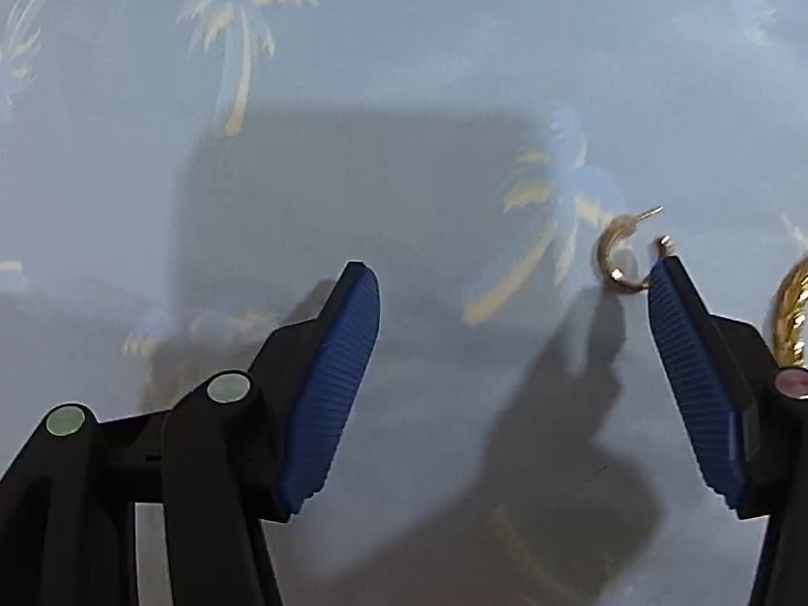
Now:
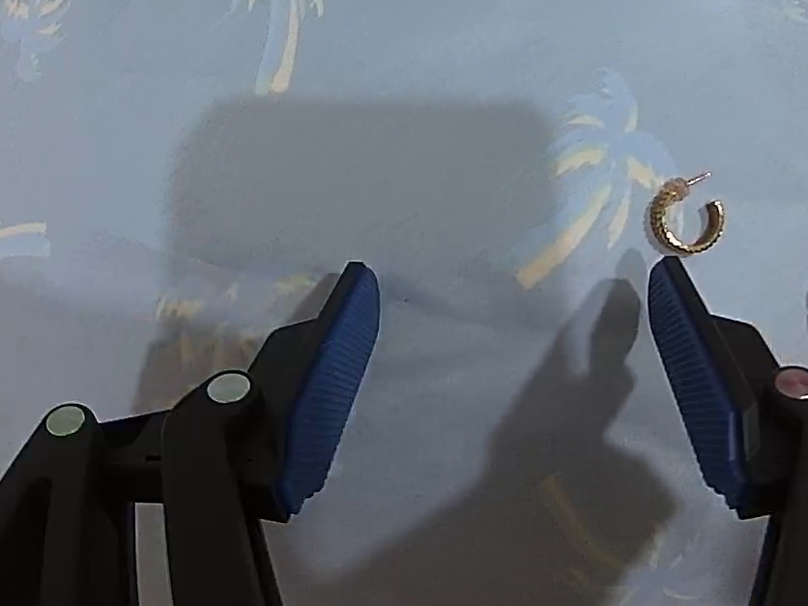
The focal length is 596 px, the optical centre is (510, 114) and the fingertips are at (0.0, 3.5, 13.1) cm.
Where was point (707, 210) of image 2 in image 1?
[656, 245]
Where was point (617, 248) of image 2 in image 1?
[564, 285]
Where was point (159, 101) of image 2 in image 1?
[124, 143]
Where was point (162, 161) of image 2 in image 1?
[128, 201]
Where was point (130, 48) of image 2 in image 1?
[96, 90]
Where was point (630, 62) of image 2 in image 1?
[585, 93]
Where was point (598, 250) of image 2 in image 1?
[545, 288]
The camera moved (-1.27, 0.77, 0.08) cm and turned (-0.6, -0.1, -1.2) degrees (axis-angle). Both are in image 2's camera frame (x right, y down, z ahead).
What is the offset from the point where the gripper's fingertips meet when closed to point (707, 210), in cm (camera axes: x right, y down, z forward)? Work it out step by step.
In image 1: (656, 245)
Lens distortion: small
Without the rotation = (656, 245) rotated by (0.6, 0.1, 1.2) degrees = (654, 242)
Shift in x = 654 - 707 = -53 px
Pixels from centre = 654 - 510 = 144 px
Depth = (focal length · move right - pixels from centre · move ahead) / shift = (596 · (-1.27) - 144 · 0.08) / (-53) = (-756.92 - 11.52) / (-53) = -768.44 / (-53) = 14.5 cm
Right of the camera ≈ 5.0 cm
Down from the camera ≈ 2.4 cm
From the fingertips = (right, down, depth) - fingertips = (5.0, 2.4, 14.5) - (0.0, 3.5, 13.1) = (5.0, -1.1, 1.4) cm
Between the fingers? no
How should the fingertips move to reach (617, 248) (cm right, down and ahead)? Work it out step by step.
In image 1: (564, 285)
Lens distortion: small
Without the rotation = (564, 285) rotated by (0.6, 0.1, 1.2) degrees = (561, 279)
Shift in x = 561 - 617 = -56 px
Pixels from centre = 561 - 510 = 51 px
Depth = (focal length · move right - pixels from centre · move ahead) / shift = (596 · (-1.27) - 51 · 0.08) / (-56) = (-756.92 - 4.08) / (-56) = -761 / (-56) = 13.6 cm
Right of the camera ≈ 2.5 cm
Down from the camera ≈ 3.2 cm
From the fingertips = (right, down, depth) - fingertips = (2.5, 3.2, 13.6) - (0.0, 3.5, 13.1) = (2.5, -0.3, 0.5) cm
Between the fingers? maybe
